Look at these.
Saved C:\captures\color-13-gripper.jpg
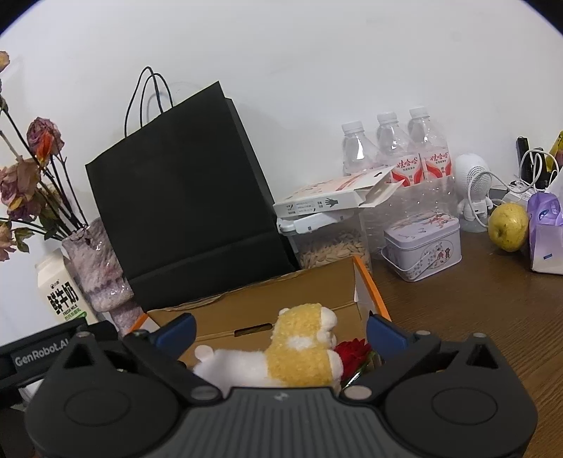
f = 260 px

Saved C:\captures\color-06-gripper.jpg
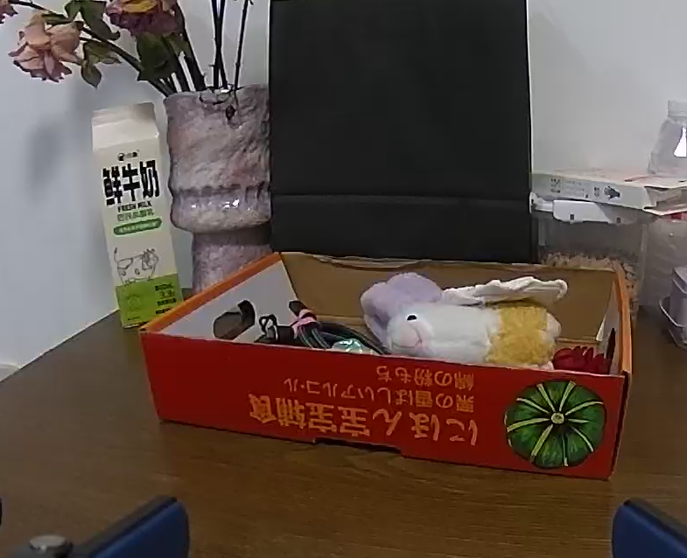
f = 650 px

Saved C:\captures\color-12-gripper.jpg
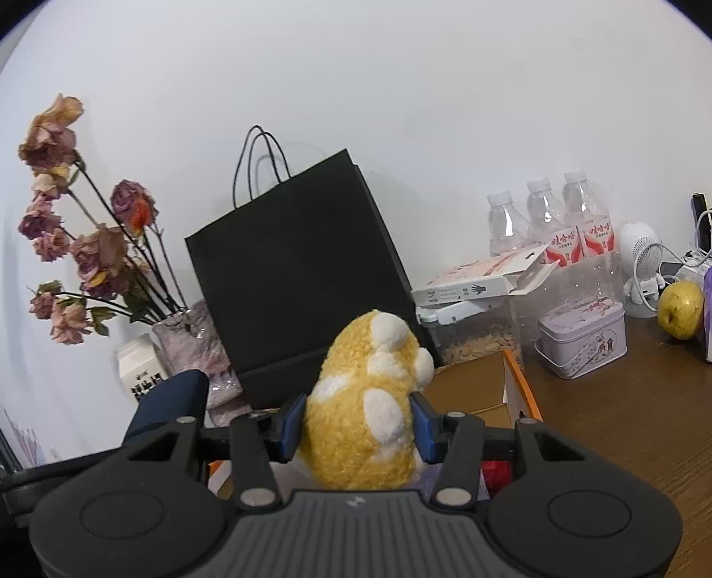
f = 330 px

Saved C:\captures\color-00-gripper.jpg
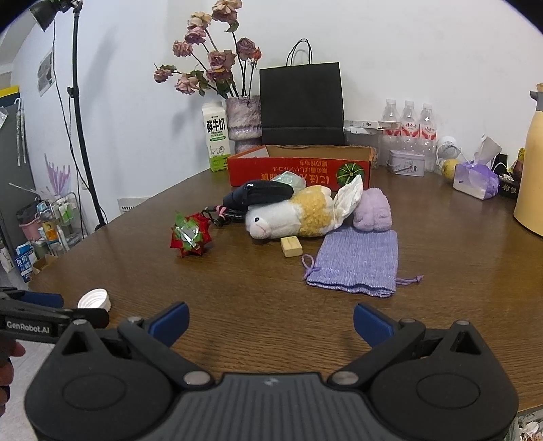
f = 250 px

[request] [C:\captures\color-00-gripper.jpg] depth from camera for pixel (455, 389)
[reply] About 1.6 in
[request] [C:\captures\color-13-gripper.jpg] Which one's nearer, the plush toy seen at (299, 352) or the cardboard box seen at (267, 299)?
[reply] The plush toy
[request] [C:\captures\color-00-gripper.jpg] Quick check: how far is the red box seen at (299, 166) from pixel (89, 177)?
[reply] About 31.6 in
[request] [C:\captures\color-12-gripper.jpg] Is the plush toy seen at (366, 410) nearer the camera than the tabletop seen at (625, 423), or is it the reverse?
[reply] The plush toy
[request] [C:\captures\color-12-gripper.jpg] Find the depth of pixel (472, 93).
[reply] About 15.6 in
